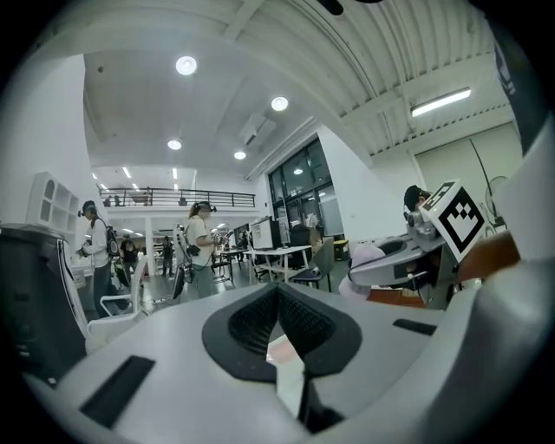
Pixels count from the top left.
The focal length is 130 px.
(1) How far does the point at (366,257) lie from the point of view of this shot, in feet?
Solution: Approximately 0.5 feet
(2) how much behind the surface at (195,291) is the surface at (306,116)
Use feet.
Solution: Approximately 5.8 feet
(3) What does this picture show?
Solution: A fisheye view over a gripper with dark ribbed fingers shows a large white-walled room with a railed upper level, where several people stand among tables and chairs and a black-and-white patterned marker cube is at the right.
